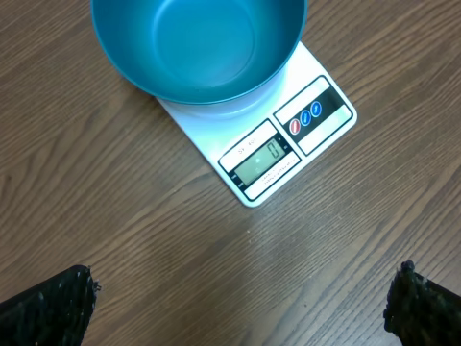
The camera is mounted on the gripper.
Question: Determine if the end effector, advanced 0.4 metres along its pointing direction, would still be short of the scale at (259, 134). Answer in JSON.
Answer: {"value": false}

Question: What left/right and up/down correction puts the teal bowl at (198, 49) dead ahead of the jaws, in m? Answer in JSON. Use signs: + is left and down.
Answer: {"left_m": 0.047, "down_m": -0.048}

Question: Which side would I find the scale on relative to my fingers, left or right? Answer in JSON.
Answer: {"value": "right"}

Question: distance camera the teal bowl
Give it in m. Answer in JSON.
Answer: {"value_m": 0.299}

